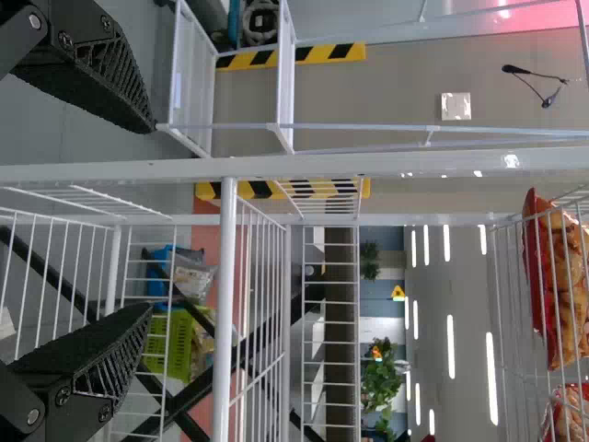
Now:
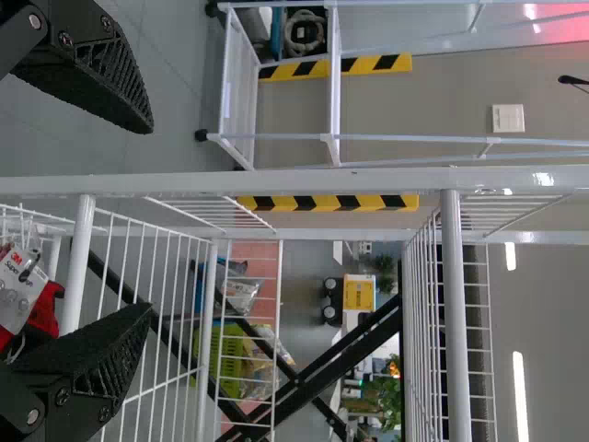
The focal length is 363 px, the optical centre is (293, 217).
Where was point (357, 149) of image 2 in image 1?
[311, 138]
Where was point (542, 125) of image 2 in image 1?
[486, 113]
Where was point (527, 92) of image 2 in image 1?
[474, 81]
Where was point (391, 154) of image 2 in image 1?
[348, 142]
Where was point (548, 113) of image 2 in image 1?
[492, 101]
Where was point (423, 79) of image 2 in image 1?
[377, 68]
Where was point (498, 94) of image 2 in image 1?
[447, 83]
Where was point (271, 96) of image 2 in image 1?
[228, 85]
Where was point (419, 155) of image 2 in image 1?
[375, 142]
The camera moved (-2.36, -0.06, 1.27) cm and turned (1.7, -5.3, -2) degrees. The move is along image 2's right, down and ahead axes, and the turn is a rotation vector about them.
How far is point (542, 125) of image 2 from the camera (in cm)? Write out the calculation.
Match in image 1: (486, 113)
Lens distortion: small
Without the rotation = (486, 113) rotated by (-1.7, 5.3, 2) degrees = (533, 127)
Disparity in x = 533 − 542 = -9 px, too small to triangulate
Depth by eye ≈ 148.6 cm
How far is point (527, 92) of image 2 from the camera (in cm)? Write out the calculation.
Match in image 1: (474, 81)
Lens distortion: small
Without the rotation = (474, 81) rotated by (-1.7, 5.3, 2) degrees = (521, 94)
Disparity in x = 521 − 527 = -6 px, too small to triangulate
Depth by eye ≈ 153.3 cm
